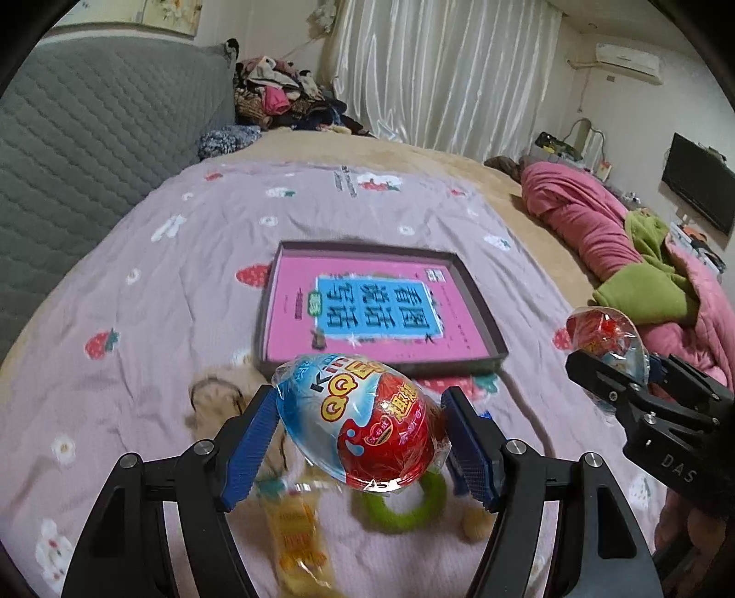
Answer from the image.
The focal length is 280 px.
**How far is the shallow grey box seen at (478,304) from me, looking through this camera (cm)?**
The camera is 40.9 cm from the shallow grey box seen at (478,304).

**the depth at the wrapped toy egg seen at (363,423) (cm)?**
8.9 cm, roughly.

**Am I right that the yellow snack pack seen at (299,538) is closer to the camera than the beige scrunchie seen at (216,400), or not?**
yes

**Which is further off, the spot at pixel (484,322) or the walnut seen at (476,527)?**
It's the spot at pixel (484,322).

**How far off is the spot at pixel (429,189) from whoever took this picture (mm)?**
It's about 766 mm away.

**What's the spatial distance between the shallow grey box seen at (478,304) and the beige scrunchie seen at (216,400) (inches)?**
roughly 14.6 in

